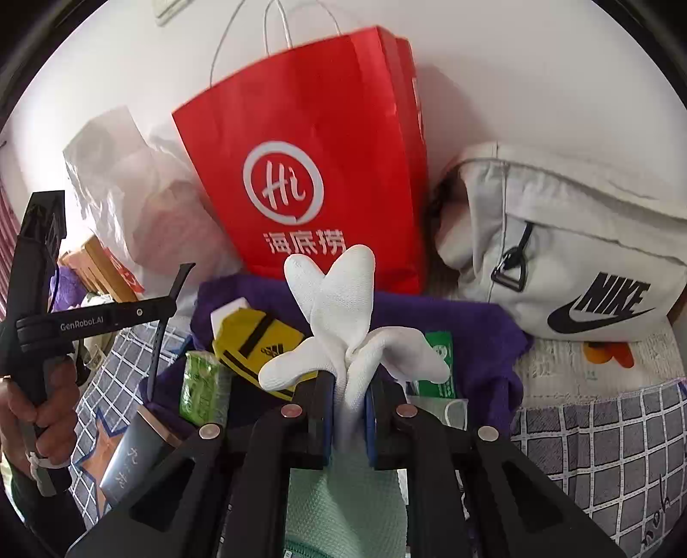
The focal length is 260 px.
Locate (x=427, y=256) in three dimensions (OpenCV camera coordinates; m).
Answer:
(0.084, -0.039, 0.276)

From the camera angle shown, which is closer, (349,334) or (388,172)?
(349,334)

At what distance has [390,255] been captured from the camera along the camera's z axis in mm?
242

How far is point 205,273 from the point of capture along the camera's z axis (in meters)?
0.321

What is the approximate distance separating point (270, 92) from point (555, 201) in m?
0.240

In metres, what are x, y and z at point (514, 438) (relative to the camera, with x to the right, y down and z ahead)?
(0.137, 0.121, 0.163)

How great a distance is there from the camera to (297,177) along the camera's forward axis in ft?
0.689

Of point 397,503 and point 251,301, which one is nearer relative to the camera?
point 397,503

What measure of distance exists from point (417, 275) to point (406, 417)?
195mm

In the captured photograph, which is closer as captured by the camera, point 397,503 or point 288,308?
point 397,503

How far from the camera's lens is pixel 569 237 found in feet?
0.510

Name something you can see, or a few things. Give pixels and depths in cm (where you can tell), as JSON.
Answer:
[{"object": "white knit glove", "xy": [344, 309], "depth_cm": 11.7}, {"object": "pale green cloth", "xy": [344, 507], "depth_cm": 7.9}, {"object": "green tissue pack", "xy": [202, 386], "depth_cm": 21.4}, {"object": "red paper bag", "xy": [318, 142], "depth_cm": 18.2}, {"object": "white Nike bag", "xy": [580, 249]}]

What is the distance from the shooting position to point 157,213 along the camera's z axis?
25.7cm

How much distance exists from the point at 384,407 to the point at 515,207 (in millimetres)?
188

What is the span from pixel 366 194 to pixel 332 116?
0.227 ft

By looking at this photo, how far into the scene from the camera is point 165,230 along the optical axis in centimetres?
26.9

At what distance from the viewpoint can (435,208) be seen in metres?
0.265

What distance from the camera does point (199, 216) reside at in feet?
1.040
